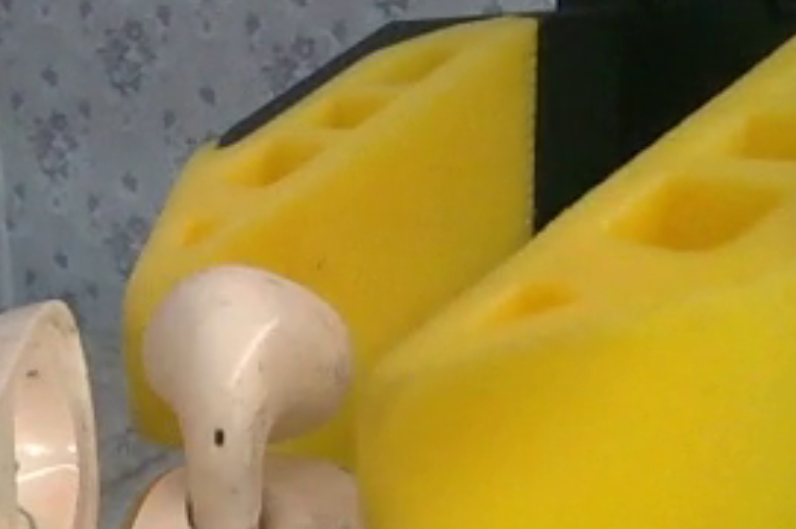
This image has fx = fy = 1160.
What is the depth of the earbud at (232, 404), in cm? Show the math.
Physical size ≈ 1.4 cm
Endpoints: (144, 354), (290, 437)
Size in the image = √((290 − 144)² + (437 − 354)²) = 168 px
Depth = focal length × physical size ÷ size in the image = 1160 × 1.4 ÷ 168 = 9.7 cm
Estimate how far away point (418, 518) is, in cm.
8.2
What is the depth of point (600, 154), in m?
0.143
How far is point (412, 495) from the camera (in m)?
0.081
